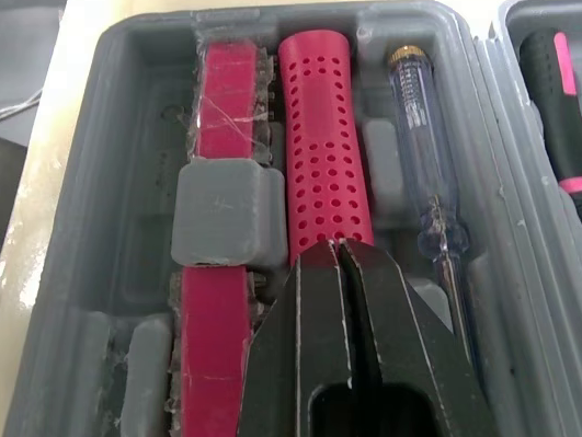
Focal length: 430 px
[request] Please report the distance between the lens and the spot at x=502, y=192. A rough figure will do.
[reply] 11 cm.
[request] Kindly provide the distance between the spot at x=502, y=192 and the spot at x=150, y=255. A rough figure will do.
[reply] 10 cm.
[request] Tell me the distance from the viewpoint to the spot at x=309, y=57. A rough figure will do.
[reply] 13 cm.
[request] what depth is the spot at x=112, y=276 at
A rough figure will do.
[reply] 12 cm.
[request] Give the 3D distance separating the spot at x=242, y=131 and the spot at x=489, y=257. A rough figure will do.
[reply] 7 cm.
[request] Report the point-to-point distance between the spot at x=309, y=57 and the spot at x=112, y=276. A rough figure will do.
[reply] 9 cm.
